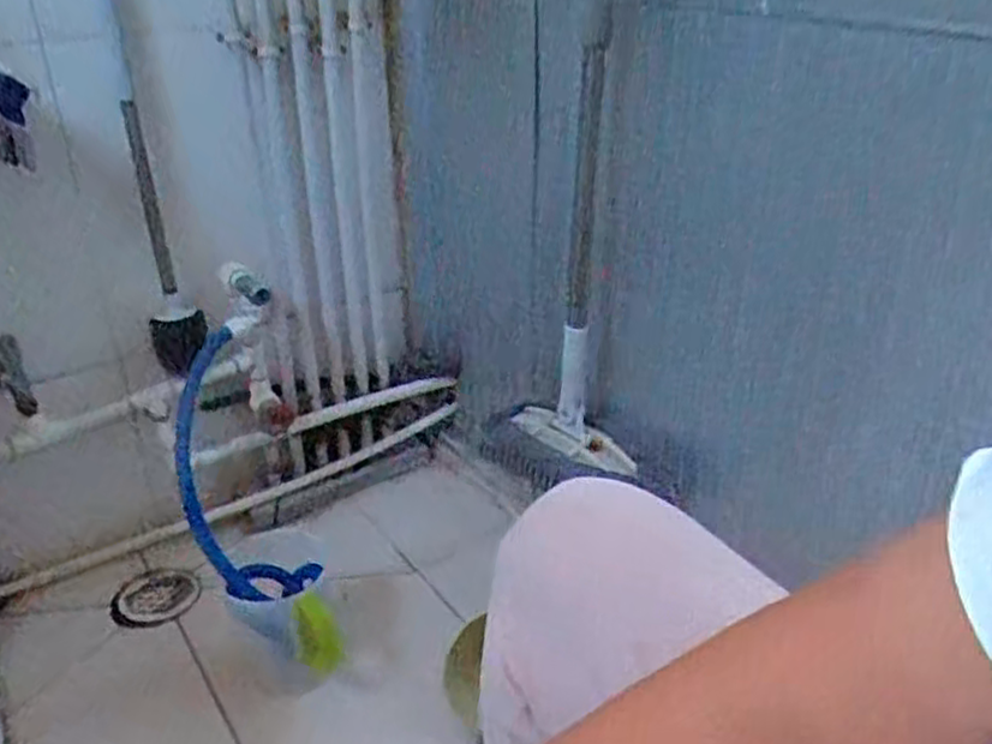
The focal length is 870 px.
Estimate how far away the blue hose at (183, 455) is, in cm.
100.6
